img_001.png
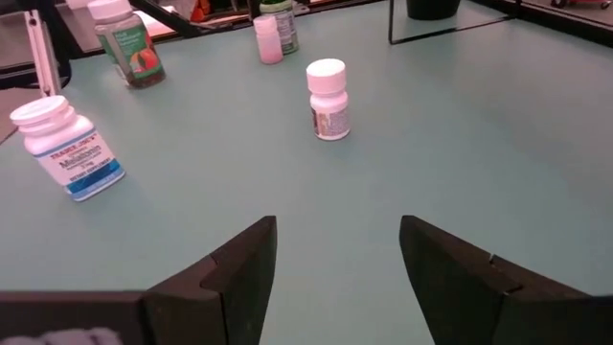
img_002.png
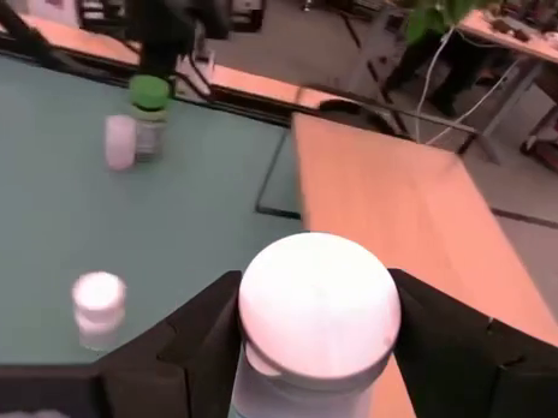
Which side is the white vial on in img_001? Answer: Left.
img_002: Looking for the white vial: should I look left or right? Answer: Left.
